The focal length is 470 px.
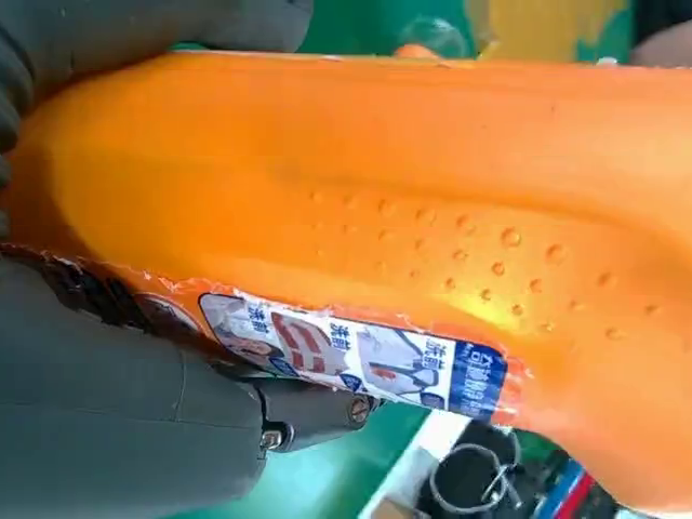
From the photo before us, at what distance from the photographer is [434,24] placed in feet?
1.40

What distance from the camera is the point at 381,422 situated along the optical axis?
0.68 meters

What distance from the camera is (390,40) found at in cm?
41.4

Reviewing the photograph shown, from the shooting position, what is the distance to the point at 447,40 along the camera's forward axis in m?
0.41

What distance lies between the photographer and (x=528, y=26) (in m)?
0.55

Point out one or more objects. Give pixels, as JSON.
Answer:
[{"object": "held bottle", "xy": [474, 227]}]
